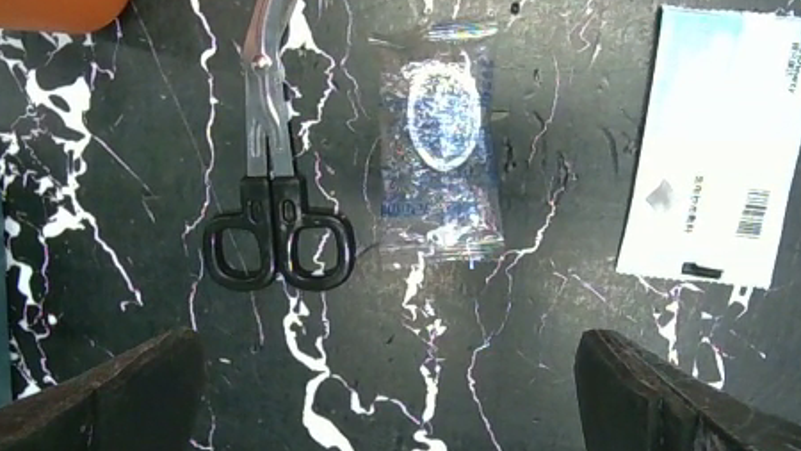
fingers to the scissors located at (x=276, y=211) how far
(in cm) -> Roughly 14.8 cm.
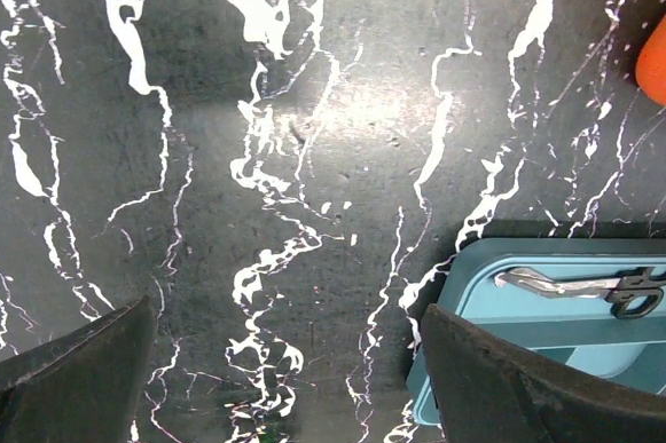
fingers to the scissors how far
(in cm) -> Roughly 29.6 cm.
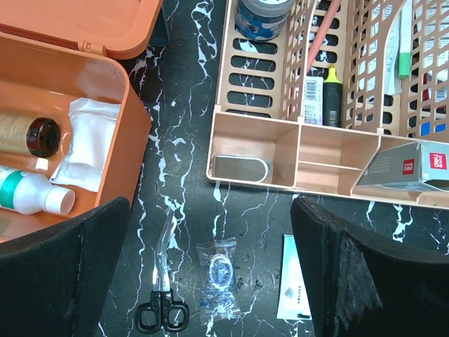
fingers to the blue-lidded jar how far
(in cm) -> Roughly 24.8 cm.
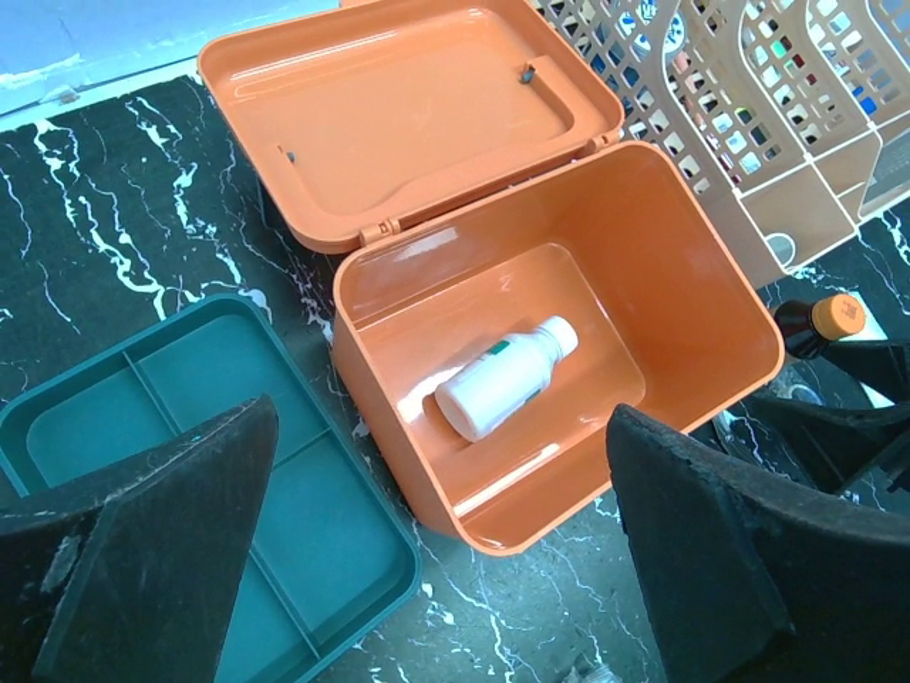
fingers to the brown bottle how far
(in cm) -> Roughly 34.1 cm.
